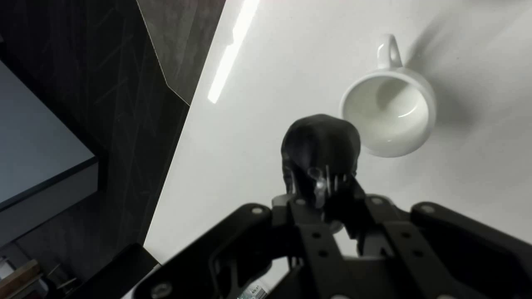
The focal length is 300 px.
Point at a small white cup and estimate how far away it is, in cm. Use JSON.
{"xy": [388, 113], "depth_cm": 24.2}
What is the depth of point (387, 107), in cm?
24.2
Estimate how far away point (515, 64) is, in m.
0.192
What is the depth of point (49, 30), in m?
2.057
